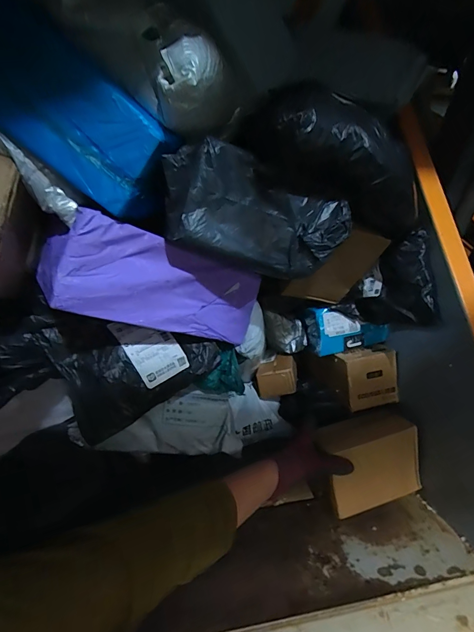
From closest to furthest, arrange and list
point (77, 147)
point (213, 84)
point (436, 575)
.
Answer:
1. point (213, 84)
2. point (77, 147)
3. point (436, 575)

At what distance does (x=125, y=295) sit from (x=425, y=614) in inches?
21.31

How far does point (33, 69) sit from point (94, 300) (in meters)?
0.33

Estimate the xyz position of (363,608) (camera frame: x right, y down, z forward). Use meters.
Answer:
(0.154, 0.355, 0.436)

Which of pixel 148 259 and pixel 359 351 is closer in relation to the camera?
pixel 148 259

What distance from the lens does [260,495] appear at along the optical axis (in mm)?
480

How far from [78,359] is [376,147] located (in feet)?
1.61

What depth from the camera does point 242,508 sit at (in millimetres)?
462

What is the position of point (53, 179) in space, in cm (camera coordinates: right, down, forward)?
(-22.7, -16.9, 44.4)

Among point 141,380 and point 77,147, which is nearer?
point 77,147

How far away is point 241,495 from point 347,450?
0.19m

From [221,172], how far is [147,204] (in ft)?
0.34

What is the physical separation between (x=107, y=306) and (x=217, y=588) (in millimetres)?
384

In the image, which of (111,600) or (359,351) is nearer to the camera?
(111,600)

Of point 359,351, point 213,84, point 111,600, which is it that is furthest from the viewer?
point 359,351

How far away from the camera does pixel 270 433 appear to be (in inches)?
27.17

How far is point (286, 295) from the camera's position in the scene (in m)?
0.66

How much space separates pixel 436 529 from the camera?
1.797ft

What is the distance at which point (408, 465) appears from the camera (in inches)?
23.20

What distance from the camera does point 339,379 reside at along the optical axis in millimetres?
685

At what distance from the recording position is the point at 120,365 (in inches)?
20.51

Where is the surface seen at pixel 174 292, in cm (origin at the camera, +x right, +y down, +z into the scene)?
(-8.7, -3.3, 50.4)

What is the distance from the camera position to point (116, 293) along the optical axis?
46.0 centimetres
